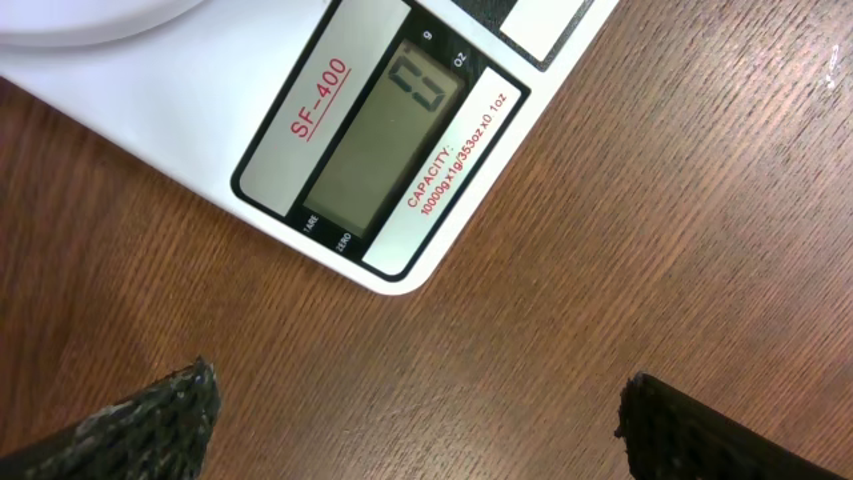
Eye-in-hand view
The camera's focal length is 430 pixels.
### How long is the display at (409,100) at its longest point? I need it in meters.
0.05 meters

